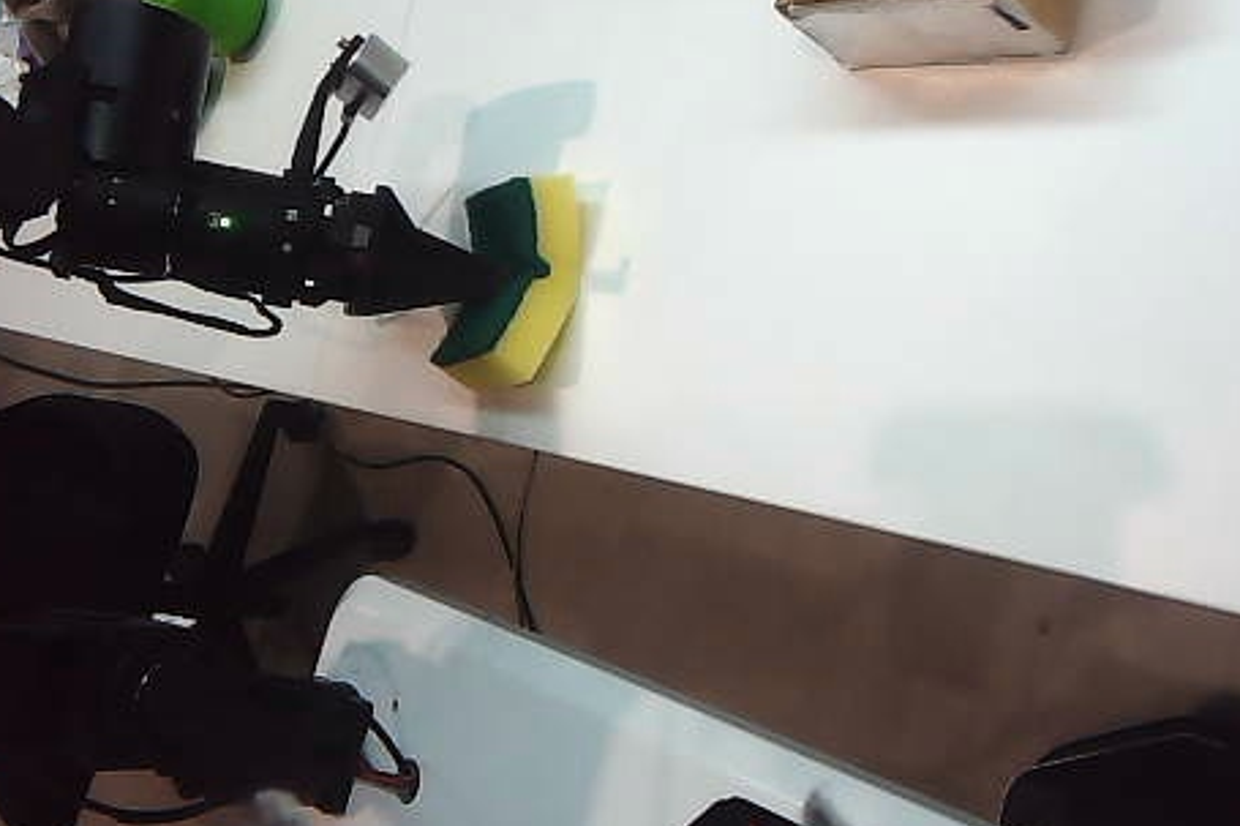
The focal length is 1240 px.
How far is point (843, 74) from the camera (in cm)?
50.8
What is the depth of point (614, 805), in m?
0.51
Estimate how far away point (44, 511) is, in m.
1.66
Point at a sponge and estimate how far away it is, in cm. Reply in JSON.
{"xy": [524, 298], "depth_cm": 58.9}
